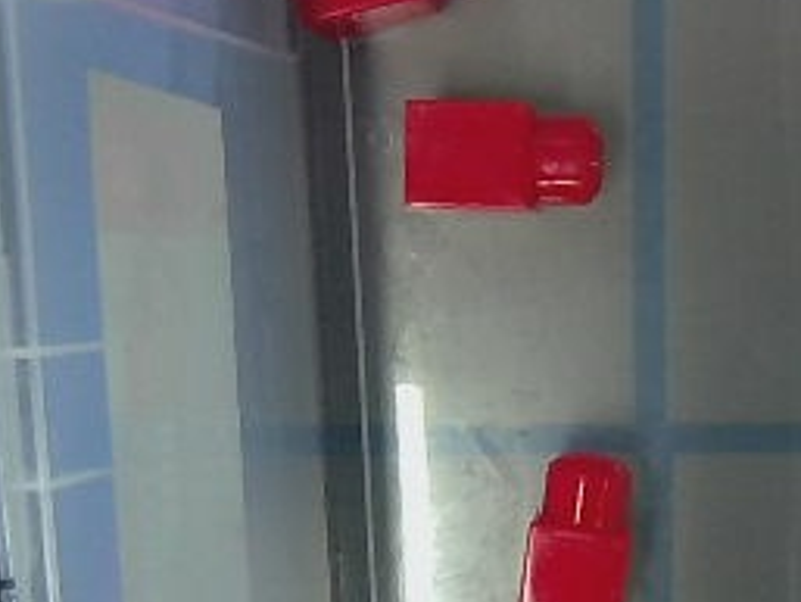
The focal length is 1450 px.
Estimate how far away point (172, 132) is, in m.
0.353
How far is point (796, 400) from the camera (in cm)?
45.3
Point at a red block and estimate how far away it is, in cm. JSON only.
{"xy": [475, 154], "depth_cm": 41.2}
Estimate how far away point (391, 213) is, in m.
0.451
